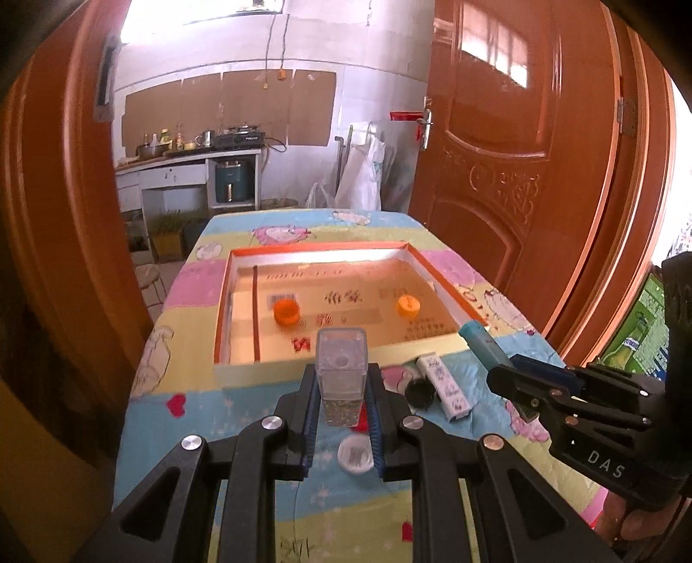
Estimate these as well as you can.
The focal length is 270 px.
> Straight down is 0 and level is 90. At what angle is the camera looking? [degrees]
59
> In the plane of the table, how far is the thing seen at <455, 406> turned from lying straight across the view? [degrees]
73
